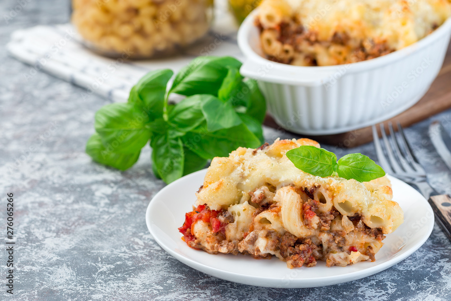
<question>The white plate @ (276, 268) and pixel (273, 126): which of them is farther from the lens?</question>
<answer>Pixel (273, 126) is further.</answer>
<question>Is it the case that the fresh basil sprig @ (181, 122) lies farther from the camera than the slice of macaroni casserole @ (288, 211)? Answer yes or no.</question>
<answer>Yes.</answer>
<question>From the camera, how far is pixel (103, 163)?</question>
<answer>Approximately 25.6 inches.</answer>
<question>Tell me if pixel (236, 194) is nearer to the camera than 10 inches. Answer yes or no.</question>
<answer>No.</answer>
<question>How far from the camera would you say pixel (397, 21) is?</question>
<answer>Pixel (397, 21) sits about 25.3 inches away.</answer>
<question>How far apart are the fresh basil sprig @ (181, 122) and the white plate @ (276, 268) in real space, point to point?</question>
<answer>Best guess: 6.9 inches.</answer>
